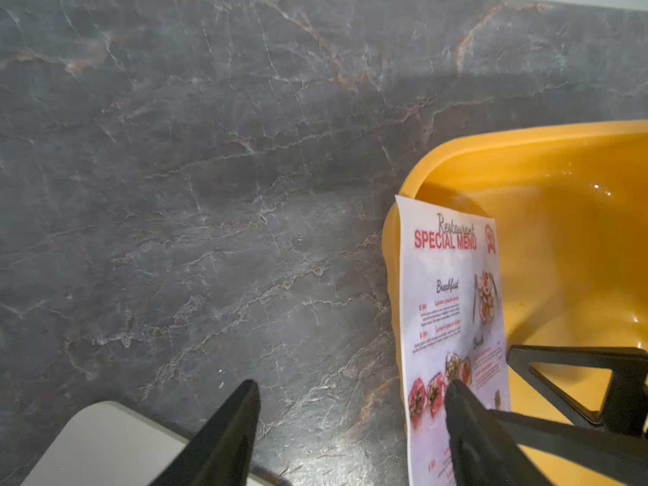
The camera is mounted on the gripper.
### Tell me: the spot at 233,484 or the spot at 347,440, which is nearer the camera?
The spot at 233,484 is in front.

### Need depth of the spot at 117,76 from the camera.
Approximately 7.8 inches.

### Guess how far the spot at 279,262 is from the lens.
8.1 inches from the camera.

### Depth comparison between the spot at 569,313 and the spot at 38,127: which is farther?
The spot at 569,313, I'd say.

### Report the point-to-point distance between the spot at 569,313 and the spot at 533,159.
Around 4.9 inches.

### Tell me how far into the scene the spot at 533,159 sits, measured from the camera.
About 7.9 inches.

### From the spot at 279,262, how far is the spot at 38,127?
They're about 6.5 inches apart.

